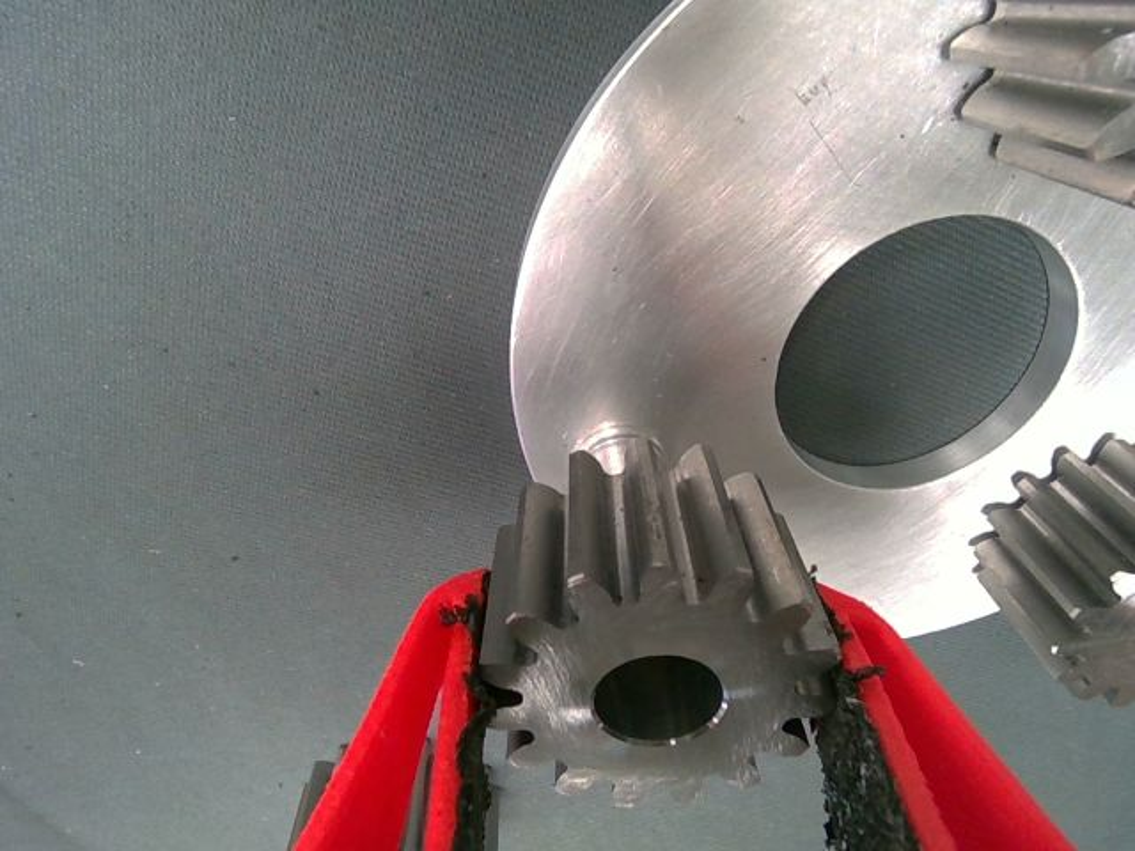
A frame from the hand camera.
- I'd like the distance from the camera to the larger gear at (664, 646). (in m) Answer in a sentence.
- It's roughly 0.075 m from the lens.
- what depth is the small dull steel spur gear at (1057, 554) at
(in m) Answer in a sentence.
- I'd estimate 0.123 m.
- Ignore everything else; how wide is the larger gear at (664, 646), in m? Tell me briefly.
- About 0.037 m, judging by the image.
